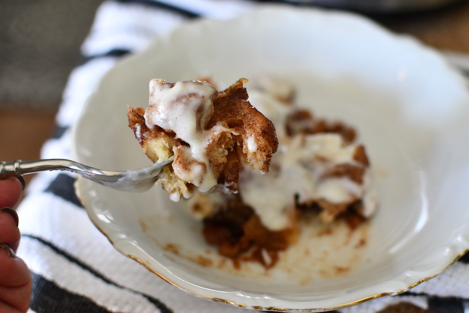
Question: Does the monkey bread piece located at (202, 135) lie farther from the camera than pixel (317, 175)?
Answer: no

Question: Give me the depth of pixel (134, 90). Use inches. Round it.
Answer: ~10 in

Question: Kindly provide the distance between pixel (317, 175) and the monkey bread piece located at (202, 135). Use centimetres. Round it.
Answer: ~6 cm

